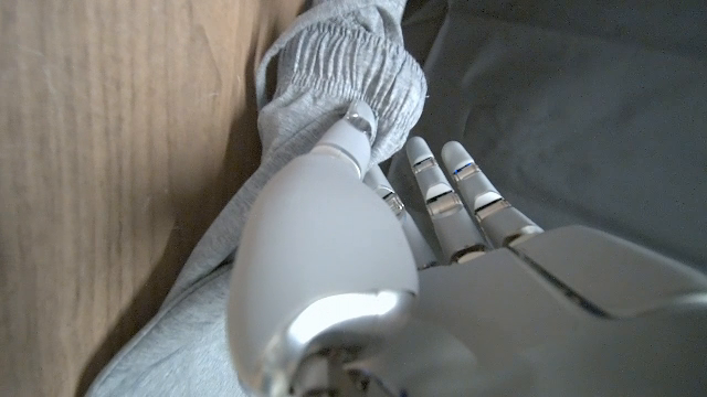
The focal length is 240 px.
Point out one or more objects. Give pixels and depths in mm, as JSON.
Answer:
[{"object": "elastic waistband", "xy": [344, 66], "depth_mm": 128}]

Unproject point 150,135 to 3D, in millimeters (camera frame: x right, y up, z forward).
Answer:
(-93, 32, 112)

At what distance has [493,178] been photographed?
383mm

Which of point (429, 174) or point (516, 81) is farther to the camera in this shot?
point (516, 81)

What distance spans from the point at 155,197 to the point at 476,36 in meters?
0.442

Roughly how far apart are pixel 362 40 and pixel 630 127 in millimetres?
401

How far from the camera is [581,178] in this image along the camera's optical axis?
13.52 inches

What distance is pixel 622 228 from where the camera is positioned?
33.6 cm

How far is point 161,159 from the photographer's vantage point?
0.120m

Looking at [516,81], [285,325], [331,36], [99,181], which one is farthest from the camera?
[516,81]

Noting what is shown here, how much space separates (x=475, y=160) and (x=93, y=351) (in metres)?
0.439

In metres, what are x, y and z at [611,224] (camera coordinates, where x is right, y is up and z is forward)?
(0.357, -0.018, 0.340)

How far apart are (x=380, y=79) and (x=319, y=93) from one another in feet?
0.107

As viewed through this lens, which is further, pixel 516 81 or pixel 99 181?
pixel 516 81

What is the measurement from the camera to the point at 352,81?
128 mm

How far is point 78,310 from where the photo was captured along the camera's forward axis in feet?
0.351

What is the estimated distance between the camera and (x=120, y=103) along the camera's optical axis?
9.9cm

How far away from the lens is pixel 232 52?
0.137 metres
